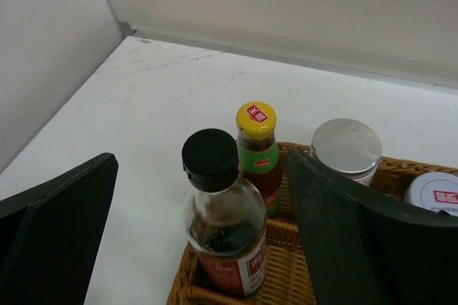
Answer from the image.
the silver-lidded jar located at (346, 149) horizontal side vs hand:
Right
the tall dark black-capped bottle located at (221, 218) left or right of hand:
Right
the white-lidded jar located at (438, 193) side relative to gripper (left/right):
Right
L/R of the red sauce bottle located at (258, 154) w.r.t. gripper:
Right
distance from camera to the tall dark black-capped bottle located at (221, 218):
206 mm
